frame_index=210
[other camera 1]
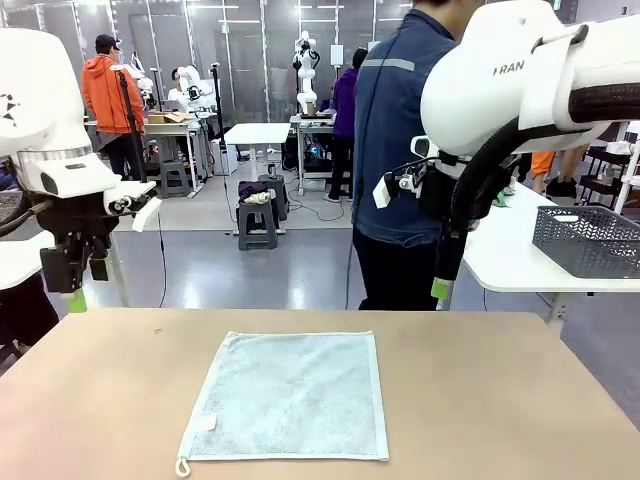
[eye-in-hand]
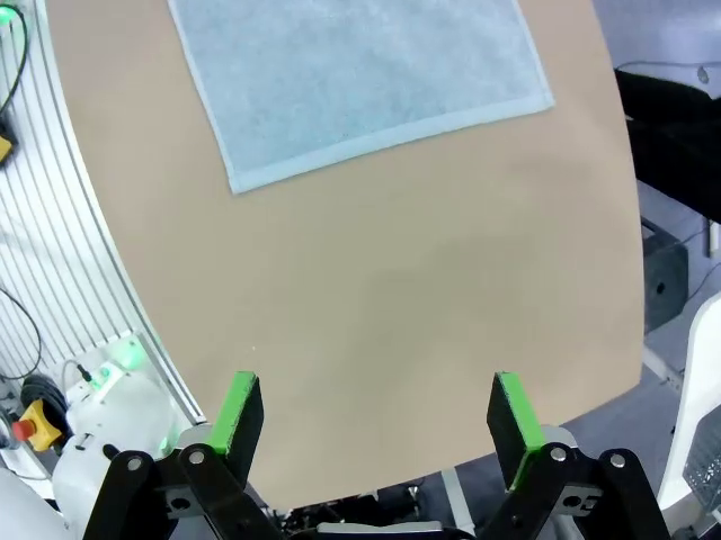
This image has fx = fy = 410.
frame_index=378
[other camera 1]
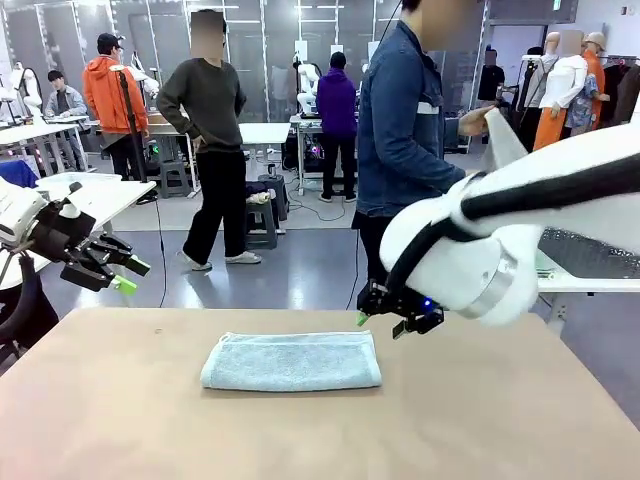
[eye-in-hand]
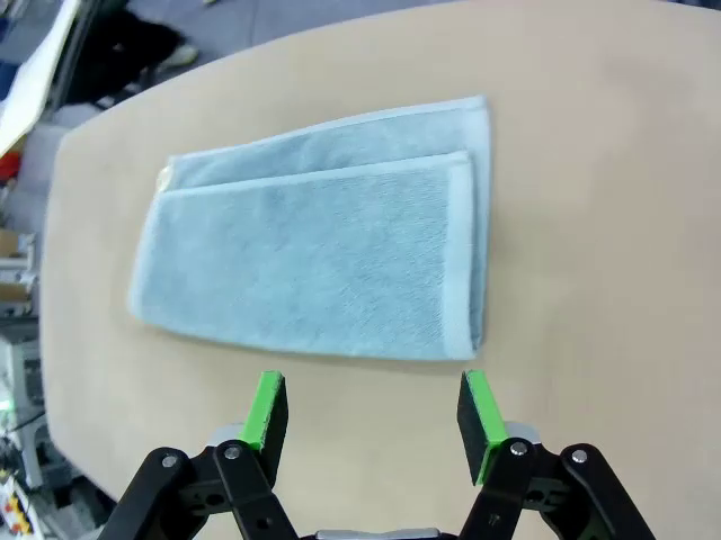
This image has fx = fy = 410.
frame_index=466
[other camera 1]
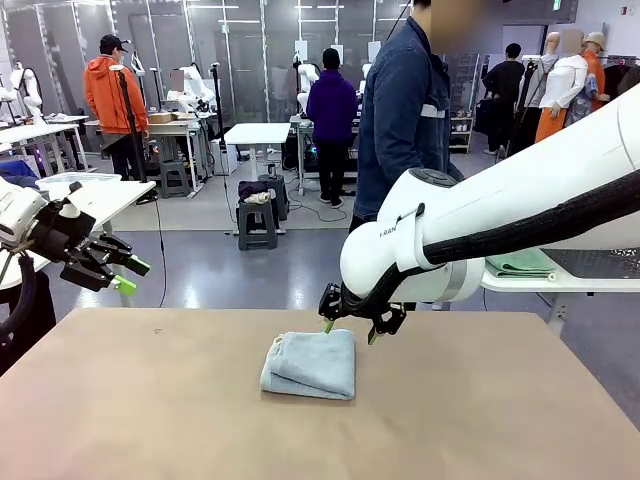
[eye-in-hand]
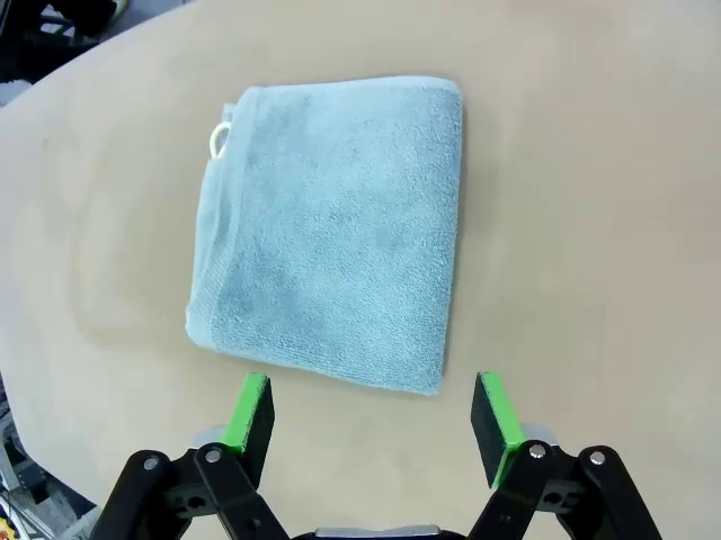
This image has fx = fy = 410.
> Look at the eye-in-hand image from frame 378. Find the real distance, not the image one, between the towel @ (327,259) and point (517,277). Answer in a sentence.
distance from the towel @ (327,259) to point (517,277) is roughly 0.143 meters
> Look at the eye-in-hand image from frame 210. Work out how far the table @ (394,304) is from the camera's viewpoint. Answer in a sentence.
Relative to the camera, the table @ (394,304) sits at a depth of 0.438 meters.
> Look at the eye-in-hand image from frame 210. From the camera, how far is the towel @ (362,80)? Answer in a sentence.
The depth of the towel @ (362,80) is 0.359 meters.
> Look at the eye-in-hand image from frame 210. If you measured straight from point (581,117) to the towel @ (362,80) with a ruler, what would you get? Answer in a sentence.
The vector from point (581,117) to the towel @ (362,80) has a length of 0.245 meters.
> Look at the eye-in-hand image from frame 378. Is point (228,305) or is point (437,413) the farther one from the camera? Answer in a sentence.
Depth comparison of point (228,305) and point (437,413): the farther is point (228,305).
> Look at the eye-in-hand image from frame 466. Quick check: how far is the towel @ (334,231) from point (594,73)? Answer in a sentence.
The actual distance between the towel @ (334,231) and point (594,73) is close to 0.201 meters.
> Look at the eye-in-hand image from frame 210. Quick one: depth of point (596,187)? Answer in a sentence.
Measured from the camera, point (596,187) is 0.410 meters away.
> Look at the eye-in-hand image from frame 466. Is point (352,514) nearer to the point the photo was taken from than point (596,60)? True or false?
false
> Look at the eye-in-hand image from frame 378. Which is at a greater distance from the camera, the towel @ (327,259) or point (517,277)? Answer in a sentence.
Between the towel @ (327,259) and point (517,277), the one lying at greater depth is the towel @ (327,259).
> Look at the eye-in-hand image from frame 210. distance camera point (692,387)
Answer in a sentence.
Point (692,387) sits 0.549 meters from the camera.
